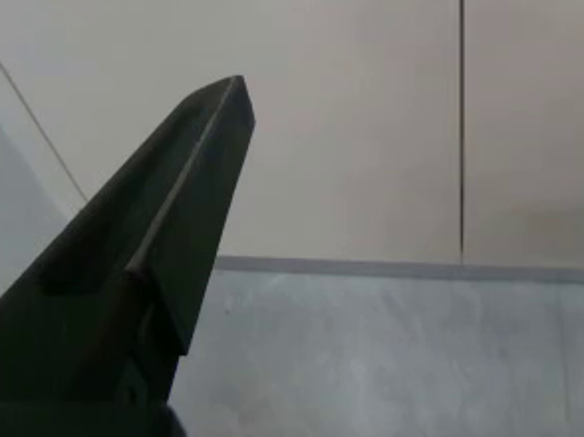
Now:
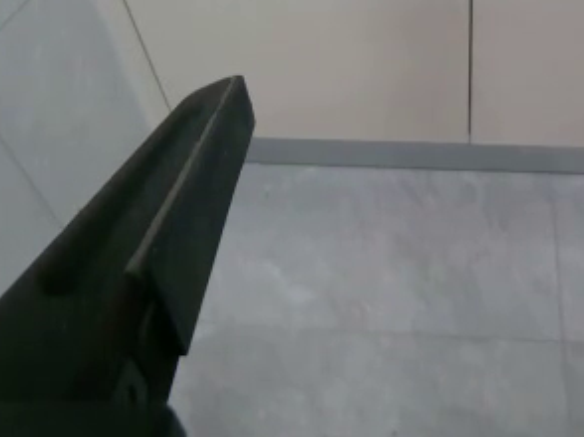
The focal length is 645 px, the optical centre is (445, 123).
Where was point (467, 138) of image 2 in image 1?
[459, 259]
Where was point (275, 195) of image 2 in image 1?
[236, 312]
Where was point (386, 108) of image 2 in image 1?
[361, 226]
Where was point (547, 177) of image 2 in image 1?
[554, 287]
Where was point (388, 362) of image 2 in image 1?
out of view
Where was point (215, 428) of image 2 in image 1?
out of view
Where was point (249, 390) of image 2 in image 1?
out of view
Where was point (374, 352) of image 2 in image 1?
out of view
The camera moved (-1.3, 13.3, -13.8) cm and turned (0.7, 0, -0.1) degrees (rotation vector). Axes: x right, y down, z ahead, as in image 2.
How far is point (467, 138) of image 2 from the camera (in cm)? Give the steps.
Match in image 1: (459, 259)
Lens distortion: small
With the camera's turn undone = (459, 259) rotated by (-0.7, 0, 0.1) degrees = (459, 267)
Shift in y = 267 - 138 = 129 px
Pixels from centre = 267 - 123 = 144 px
Depth = (focal length · move down - pixels from centre · move ahead) / shift = (645 · 13.3 - 144 · (-13.8)) / 129 = (8578.5 - (-1987.2)) / 129 = 10565.7 / 129 = 81.9 cm
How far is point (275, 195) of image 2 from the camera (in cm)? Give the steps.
Match in image 1: (236, 312)
Lens distortion: small
With the camera's turn undone = (236, 312) rotated by (-0.7, 0, 0.1) degrees = (235, 320)
Shift in y = 320 - 195 = 125 px
Pixels from centre = 320 - 123 = 197 px
Depth = (focal length · move down - pixels from centre · move ahead) / shift = (645 · 13.3 - 197 · (-13.8)) / 125 = (8578.5 - (-2718.6)) / 125 = 11297.1 / 125 = 90.4 cm
